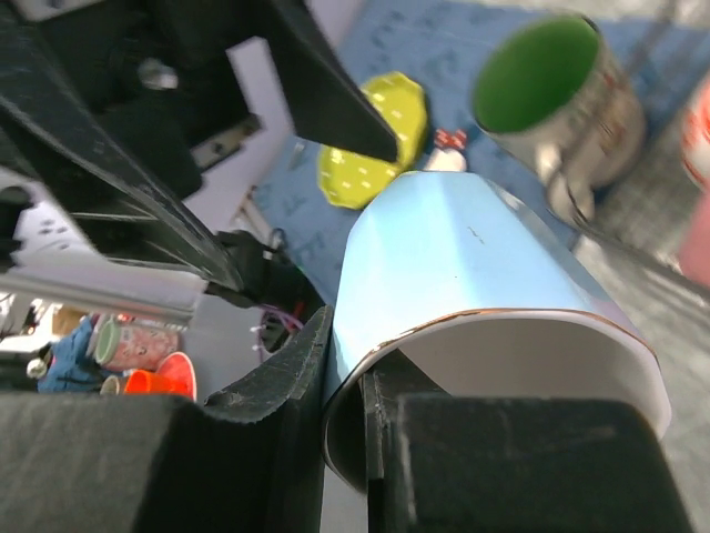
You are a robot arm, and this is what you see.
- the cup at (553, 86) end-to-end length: 14.6 centimetres
